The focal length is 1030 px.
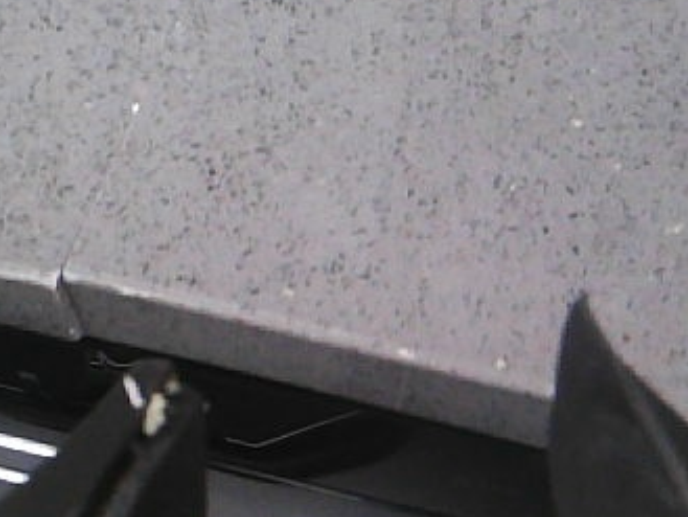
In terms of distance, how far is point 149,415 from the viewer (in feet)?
0.325

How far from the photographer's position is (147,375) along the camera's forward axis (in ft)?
0.341

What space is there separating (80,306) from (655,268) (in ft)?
0.531

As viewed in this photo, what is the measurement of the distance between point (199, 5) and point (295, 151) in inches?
2.56

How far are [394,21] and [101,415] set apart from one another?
25.1 centimetres

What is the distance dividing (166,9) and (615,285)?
164 millimetres

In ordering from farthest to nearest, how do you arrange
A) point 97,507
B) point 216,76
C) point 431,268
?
1. point 216,76
2. point 431,268
3. point 97,507

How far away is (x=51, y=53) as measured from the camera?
31.9cm

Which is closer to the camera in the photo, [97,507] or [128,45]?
[97,507]

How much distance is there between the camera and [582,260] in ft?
0.954

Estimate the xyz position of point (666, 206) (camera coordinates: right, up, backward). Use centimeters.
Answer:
(9.4, 1.5, -30.0)

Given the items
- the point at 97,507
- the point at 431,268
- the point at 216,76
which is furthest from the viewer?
the point at 216,76

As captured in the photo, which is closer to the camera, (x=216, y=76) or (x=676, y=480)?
(x=676, y=480)

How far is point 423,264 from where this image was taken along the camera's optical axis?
288 mm

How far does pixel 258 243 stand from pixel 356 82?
0.064m

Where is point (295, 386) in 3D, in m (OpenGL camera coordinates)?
(-0.014, -0.036, -0.302)

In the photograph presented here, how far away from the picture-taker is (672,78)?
32.2 centimetres

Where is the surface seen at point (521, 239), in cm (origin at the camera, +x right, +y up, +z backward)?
(5.1, 0.5, -29.3)

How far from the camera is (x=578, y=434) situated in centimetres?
9.4

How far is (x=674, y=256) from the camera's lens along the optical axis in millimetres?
293

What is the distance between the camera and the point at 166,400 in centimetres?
10.3

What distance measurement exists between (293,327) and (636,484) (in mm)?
193

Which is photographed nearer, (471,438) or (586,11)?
(471,438)
